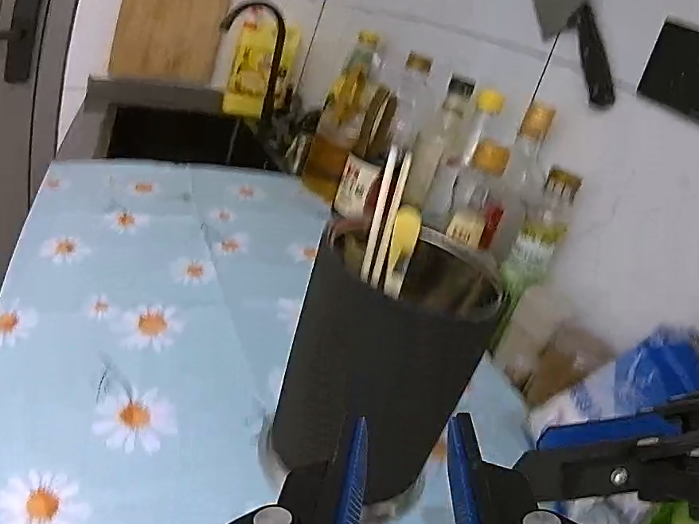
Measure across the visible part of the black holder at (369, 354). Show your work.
Physical size: about 9.6 cm
Edge pixels: (298, 322), (461, 394)
Size in pixels = sqrt((461 - 298)^2 + (394 - 322)^2) = 178 px
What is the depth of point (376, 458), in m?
0.27
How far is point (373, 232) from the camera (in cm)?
28.6
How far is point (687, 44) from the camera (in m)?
0.36
